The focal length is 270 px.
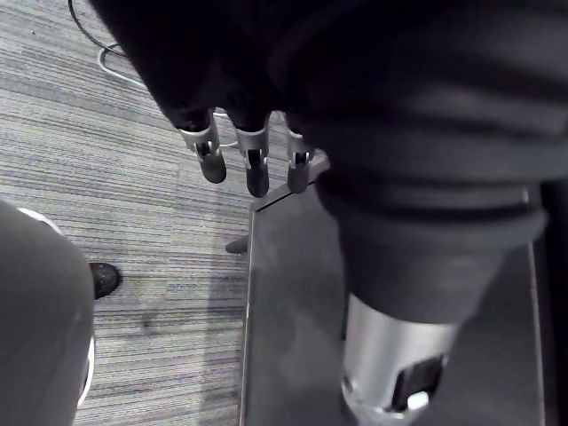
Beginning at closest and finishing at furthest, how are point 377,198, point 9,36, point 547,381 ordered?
point 377,198 → point 547,381 → point 9,36

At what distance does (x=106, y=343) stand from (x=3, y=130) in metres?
0.420

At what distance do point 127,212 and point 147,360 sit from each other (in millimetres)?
293

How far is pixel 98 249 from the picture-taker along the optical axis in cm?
50.5

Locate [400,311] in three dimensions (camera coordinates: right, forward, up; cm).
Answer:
(2.8, 6.8, -2.3)

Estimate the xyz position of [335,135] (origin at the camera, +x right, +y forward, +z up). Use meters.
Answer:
(0.010, 0.062, 0.020)

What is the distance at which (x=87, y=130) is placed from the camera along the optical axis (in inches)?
20.41

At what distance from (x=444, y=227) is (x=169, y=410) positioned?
2.177ft

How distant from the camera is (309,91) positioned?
62 millimetres

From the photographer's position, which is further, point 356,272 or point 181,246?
point 181,246

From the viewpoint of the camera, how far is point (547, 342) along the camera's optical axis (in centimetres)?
11.0

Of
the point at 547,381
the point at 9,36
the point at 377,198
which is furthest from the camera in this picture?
the point at 9,36

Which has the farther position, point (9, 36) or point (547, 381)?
point (9, 36)

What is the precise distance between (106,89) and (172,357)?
0.556 metres

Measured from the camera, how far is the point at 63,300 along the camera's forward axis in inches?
5.79

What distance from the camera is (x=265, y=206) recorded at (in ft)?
1.247

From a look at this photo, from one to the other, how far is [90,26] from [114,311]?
0.574 metres

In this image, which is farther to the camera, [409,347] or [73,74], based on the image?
[73,74]

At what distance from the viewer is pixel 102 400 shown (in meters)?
0.488

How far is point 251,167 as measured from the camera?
0.168 meters

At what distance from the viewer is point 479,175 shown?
51mm

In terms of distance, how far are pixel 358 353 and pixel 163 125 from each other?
0.635m

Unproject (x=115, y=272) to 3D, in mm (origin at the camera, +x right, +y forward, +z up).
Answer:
(-334, 514, -97)
